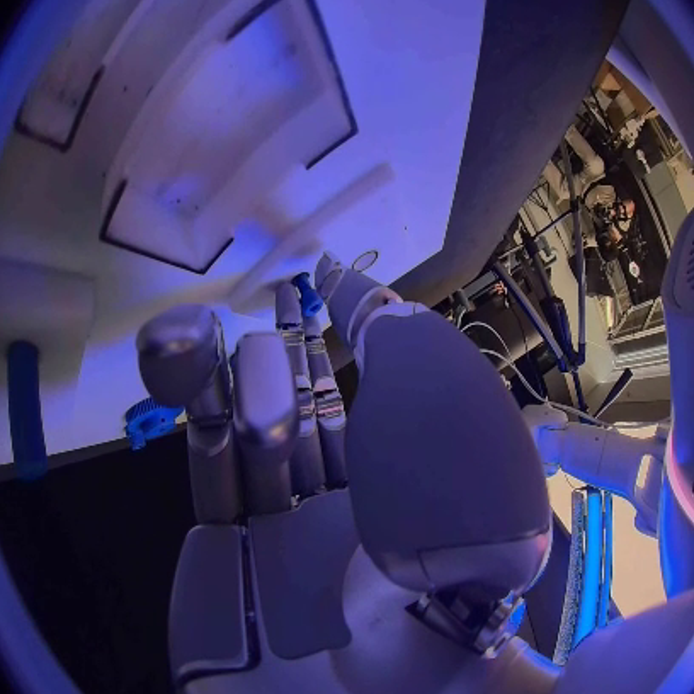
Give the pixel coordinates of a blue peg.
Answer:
(24,410)

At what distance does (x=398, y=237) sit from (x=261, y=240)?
11.6cm

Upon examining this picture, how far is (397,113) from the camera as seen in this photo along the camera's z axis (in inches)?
3.15

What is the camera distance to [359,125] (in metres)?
0.079

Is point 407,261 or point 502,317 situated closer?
point 407,261

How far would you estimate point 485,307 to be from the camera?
50.99 inches

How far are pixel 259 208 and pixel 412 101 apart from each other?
77 millimetres

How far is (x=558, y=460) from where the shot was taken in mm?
312

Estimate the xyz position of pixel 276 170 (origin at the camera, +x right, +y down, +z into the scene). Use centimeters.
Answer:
(-2.7, -5.2, 7.4)

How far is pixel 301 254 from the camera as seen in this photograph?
129 mm

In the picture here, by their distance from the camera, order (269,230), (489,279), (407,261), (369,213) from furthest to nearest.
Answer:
(489,279)
(407,261)
(369,213)
(269,230)

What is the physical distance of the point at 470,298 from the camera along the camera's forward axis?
1305 millimetres

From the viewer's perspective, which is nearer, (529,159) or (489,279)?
(529,159)

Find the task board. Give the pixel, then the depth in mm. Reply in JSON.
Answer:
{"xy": [220, 135], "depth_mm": 50}

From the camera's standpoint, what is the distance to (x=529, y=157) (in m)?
0.149

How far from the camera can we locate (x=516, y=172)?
6.59 inches

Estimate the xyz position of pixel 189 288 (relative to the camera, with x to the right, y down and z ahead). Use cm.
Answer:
(-8.1, -2.4, 10.2)

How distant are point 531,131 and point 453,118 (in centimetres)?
10.8
